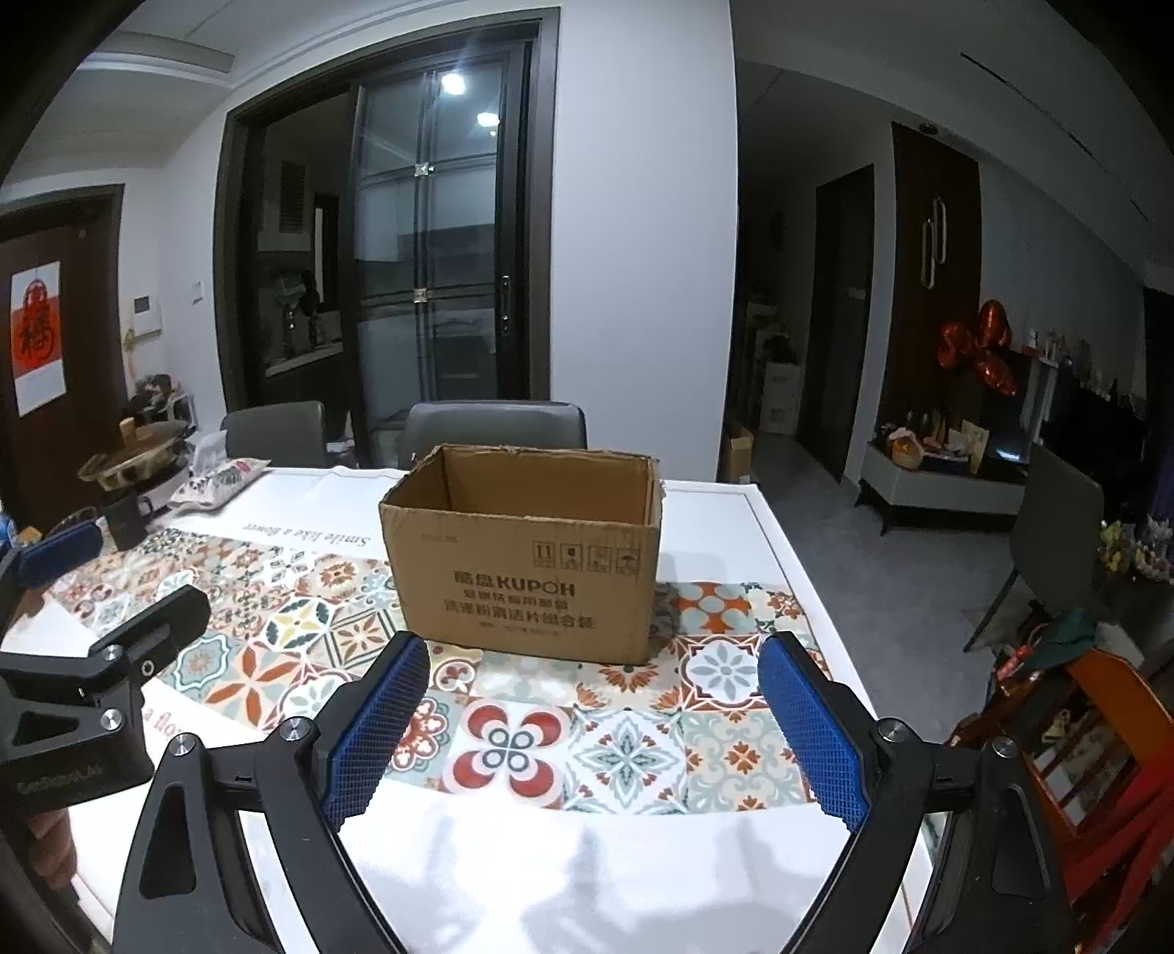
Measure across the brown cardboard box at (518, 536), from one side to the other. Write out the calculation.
Physical span ≈ 20.5 cm
Opposite edges: (512, 652), (523, 449)
Apparent span = √((523 − 512)² + (652 − 449)²) = 203 px
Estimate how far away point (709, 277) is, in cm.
129.0
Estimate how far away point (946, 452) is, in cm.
189.1
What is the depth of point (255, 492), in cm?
71.7
